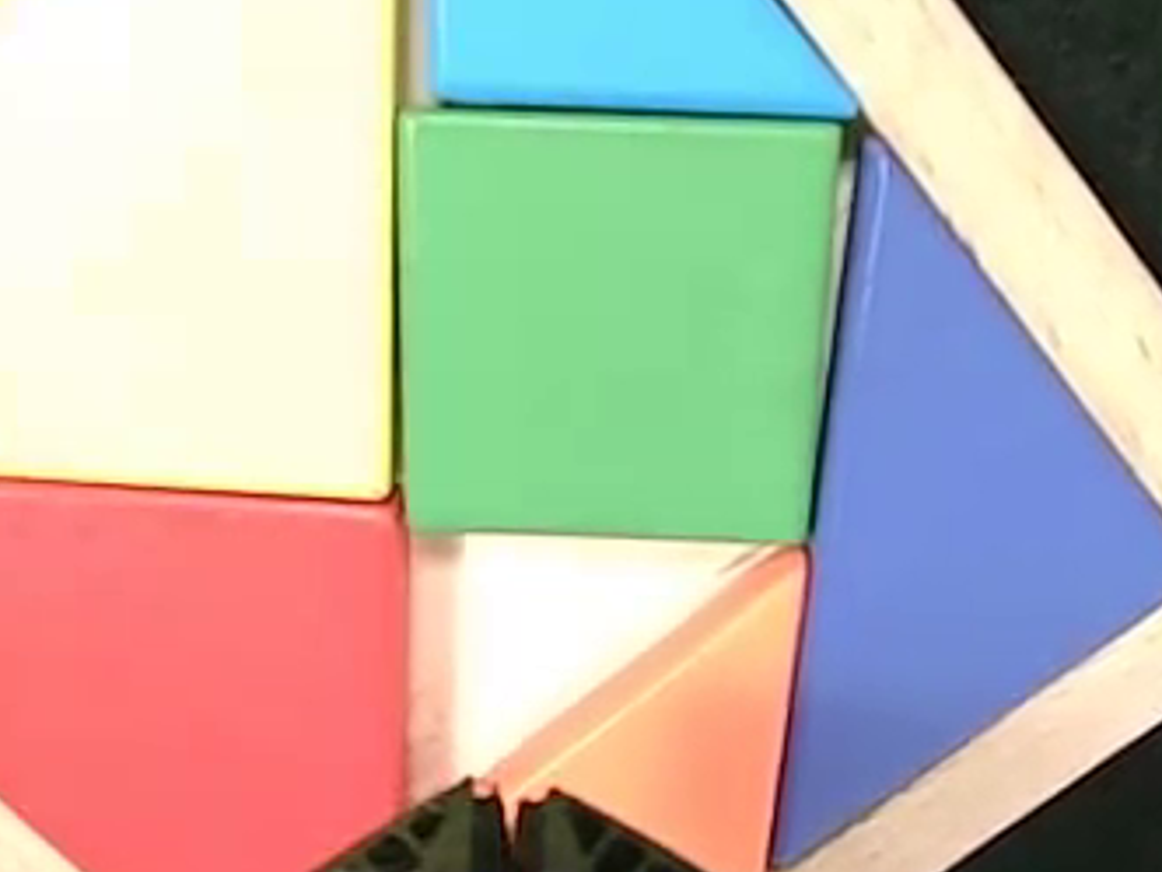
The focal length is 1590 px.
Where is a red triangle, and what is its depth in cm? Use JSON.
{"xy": [162, 670], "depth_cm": 14.9}
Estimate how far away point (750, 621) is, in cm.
14.3
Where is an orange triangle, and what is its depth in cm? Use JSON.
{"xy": [677, 740], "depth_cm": 14.7}
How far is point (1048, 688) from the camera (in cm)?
14.5
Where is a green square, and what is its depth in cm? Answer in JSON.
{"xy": [614, 281], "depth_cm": 13.1}
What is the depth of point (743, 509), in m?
0.138
